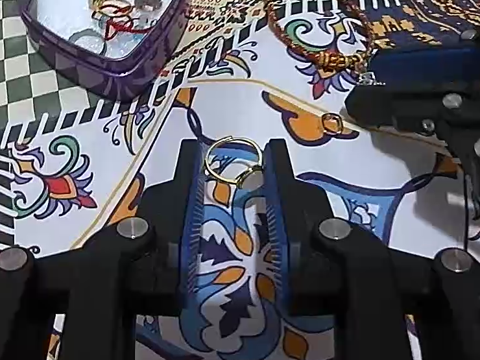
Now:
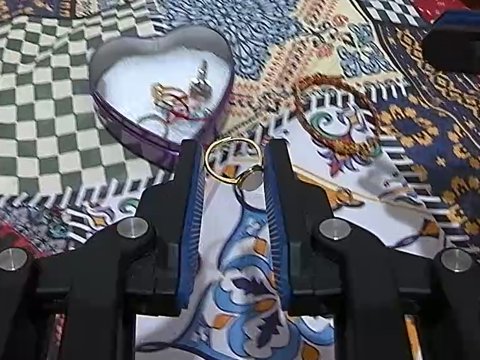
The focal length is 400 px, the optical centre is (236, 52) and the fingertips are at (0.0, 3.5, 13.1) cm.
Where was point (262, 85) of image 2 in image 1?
out of view
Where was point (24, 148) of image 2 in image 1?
out of view
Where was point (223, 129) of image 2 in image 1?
[177, 47]
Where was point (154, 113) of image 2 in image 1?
[90, 28]
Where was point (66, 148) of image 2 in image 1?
out of view
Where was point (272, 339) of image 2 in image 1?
[241, 325]
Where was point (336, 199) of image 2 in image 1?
[322, 128]
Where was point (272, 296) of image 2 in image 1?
[239, 263]
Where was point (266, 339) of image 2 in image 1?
[232, 325]
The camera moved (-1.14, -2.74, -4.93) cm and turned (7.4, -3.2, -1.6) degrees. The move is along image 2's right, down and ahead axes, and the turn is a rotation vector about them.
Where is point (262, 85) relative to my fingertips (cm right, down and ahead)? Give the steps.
Match in image 1: out of view, so can't triangulate
Estimated depth ≈ 28.8 cm
Right of the camera = (x - centre x) * depth / focal length = (262 - 236) * 28.8 / 400 = 1.9 cm
Down from the camera = (y - centre y) * depth / focal length = (85 - 52) * 28.8 / 400 = 2.4 cm
From the fingertips = (right, down, depth) - fingertips = (1.9, 2.4, 28.8) - (0.0, 3.5, 13.1) = (1.9, -1.1, 15.7) cm
Would closing now pinch that exact spot? no
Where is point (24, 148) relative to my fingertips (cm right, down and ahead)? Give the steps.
Match in image 1: out of view, so can't triangulate
Estimated depth ≈ 23.6 cm
Right of the camera ≈ -14.2 cm
Down from the camera ≈ 6.4 cm
From the fingertips = (right, down, depth) - fingertips = (-14.2, 6.4, 23.6) - (0.0, 3.5, 13.1) = (-14.2, 2.9, 10.5) cm
Would closing now pinch that exact spot? no
